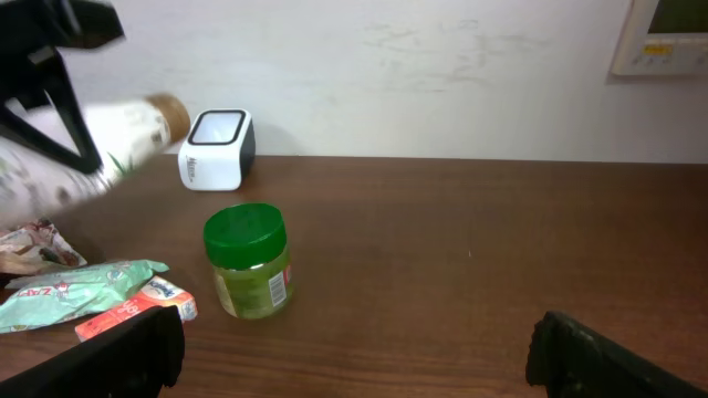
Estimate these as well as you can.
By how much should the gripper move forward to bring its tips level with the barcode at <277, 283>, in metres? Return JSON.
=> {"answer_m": 0.175}
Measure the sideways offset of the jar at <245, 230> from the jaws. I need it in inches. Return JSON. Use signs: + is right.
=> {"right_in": -3.4}
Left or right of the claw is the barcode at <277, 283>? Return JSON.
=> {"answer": "left"}
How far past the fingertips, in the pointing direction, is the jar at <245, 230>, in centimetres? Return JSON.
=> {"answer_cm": 18.0}
